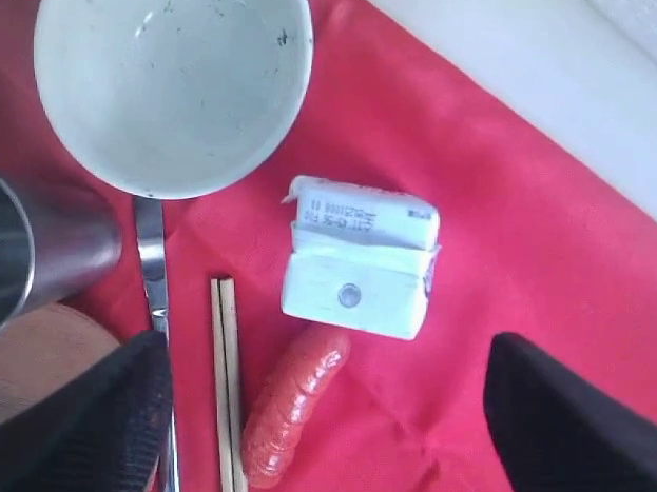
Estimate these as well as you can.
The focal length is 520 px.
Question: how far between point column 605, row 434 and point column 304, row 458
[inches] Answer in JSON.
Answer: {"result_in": 8.8}

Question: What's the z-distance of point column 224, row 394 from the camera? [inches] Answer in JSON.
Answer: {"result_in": 11.2}

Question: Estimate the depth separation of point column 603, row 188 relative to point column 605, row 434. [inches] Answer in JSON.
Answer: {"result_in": 6.2}

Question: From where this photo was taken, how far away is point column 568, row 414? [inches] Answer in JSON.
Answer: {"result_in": 3.4}

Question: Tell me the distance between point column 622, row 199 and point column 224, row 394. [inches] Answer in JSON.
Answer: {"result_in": 8.6}

